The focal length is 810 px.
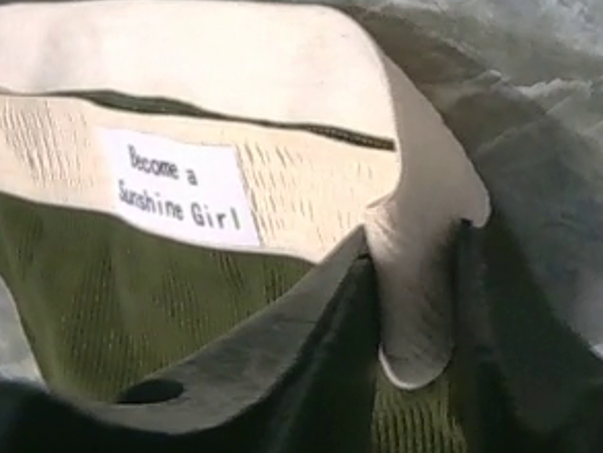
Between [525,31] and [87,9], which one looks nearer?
[525,31]

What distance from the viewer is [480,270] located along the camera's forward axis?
0.116 m

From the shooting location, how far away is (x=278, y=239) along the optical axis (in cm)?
20.3

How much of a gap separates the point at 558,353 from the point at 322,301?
3.3 cm

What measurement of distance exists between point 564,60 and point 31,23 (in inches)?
6.44

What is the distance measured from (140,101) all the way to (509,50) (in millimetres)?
114

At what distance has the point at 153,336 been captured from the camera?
0.245m

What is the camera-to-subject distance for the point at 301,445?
8.4 cm

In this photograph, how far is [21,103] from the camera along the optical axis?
0.251m

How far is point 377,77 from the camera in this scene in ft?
0.515

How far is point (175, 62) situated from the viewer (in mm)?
205

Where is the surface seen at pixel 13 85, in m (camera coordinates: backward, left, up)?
(-0.255, 0.084, 0.042)

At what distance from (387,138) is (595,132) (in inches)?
1.79

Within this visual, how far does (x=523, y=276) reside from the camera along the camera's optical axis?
0.368 feet

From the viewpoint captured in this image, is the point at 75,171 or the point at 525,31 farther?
the point at 75,171

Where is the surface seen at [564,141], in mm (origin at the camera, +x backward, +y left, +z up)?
(-139, -47, 15)

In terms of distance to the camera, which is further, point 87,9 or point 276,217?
point 87,9
